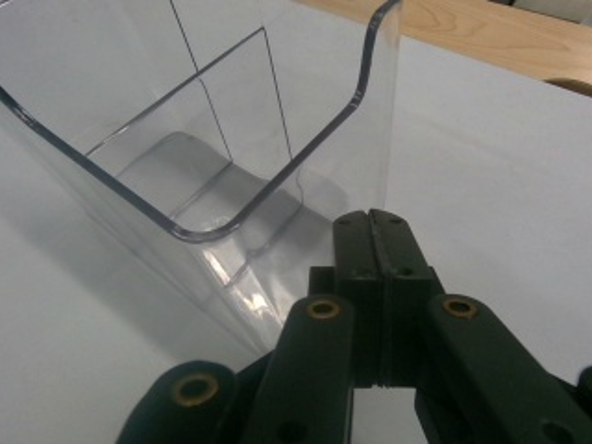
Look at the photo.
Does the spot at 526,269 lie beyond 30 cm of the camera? no
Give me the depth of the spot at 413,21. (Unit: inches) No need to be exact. 11
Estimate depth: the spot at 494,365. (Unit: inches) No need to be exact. 2
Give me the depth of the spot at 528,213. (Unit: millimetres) 155
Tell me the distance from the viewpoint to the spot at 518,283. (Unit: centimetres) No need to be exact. 14
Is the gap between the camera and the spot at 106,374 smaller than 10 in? yes
